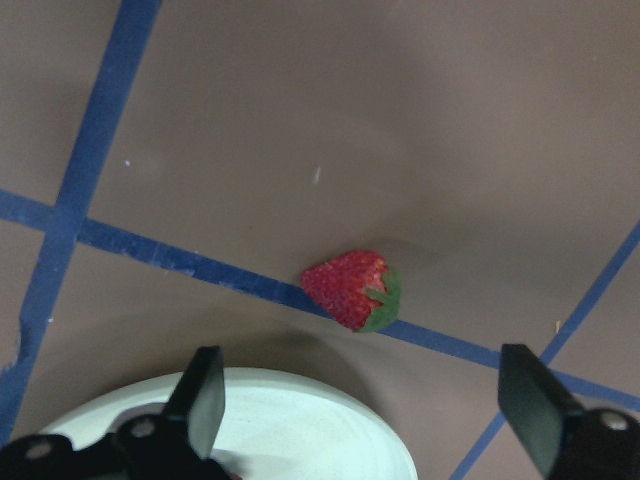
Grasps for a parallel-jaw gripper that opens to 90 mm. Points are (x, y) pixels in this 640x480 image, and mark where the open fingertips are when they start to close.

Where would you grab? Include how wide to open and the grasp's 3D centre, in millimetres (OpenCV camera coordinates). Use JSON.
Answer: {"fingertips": [[290, 314], [408, 243]], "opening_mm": 55, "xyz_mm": [8, 16, 185]}

